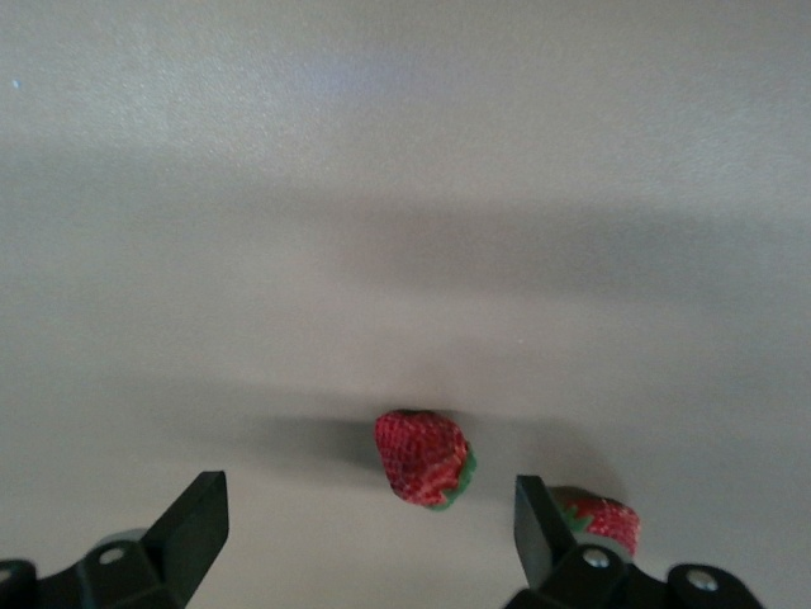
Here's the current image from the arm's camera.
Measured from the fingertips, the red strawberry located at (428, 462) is 19 millimeters away.
